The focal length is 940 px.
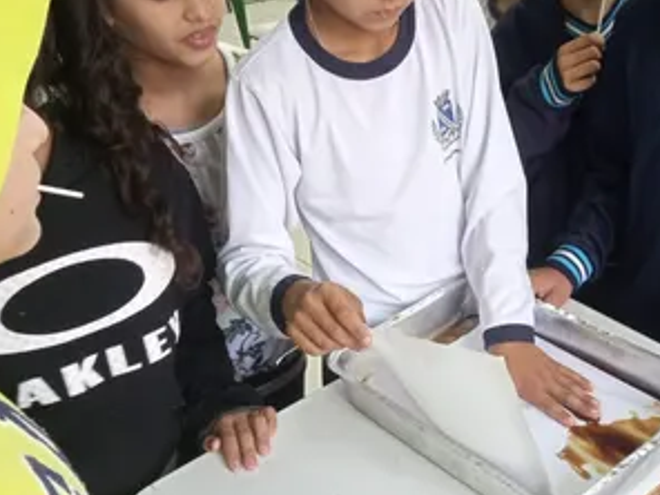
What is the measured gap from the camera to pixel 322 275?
4.17 feet

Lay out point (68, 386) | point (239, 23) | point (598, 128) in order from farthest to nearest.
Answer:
point (239, 23)
point (598, 128)
point (68, 386)

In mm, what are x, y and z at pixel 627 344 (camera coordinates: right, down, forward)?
(309, 101, 948)

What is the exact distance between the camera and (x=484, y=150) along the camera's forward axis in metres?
1.20

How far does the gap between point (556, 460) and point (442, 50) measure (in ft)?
1.78

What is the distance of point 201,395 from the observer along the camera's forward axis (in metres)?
1.11

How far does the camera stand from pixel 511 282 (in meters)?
1.09

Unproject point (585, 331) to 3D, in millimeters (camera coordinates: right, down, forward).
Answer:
(278, 91, 1003)

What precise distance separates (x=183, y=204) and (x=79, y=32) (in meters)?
0.21

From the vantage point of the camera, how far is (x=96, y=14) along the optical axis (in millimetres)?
1087

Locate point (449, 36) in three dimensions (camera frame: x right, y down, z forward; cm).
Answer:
(15, -26, 117)

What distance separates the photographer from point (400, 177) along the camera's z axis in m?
1.17

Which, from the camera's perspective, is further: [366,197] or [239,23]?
[239,23]

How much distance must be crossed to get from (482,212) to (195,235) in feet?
1.17

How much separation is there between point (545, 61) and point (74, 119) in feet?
2.35

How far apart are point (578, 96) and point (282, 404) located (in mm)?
613

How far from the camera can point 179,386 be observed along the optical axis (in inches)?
44.4

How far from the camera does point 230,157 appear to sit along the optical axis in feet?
3.72

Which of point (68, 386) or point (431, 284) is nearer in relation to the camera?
point (68, 386)

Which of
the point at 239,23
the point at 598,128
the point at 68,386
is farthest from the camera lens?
the point at 239,23

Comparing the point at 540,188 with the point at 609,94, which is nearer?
the point at 609,94

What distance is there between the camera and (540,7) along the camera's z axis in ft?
4.68

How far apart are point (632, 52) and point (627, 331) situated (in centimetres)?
35
